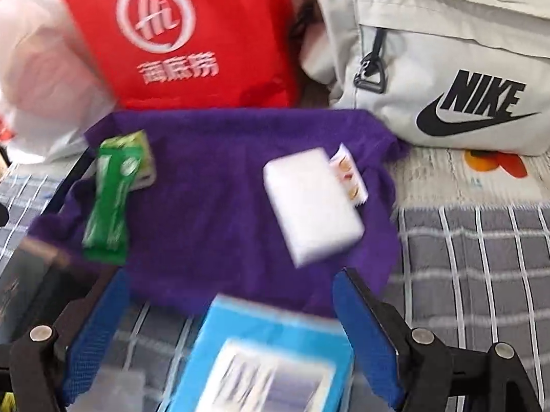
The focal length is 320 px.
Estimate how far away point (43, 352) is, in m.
0.062
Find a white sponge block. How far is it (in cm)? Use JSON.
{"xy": [319, 221], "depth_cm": 21.5}
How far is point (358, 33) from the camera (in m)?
0.254
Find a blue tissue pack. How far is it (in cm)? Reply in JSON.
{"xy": [253, 408], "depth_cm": 13.4}
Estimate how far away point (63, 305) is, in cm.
22.9
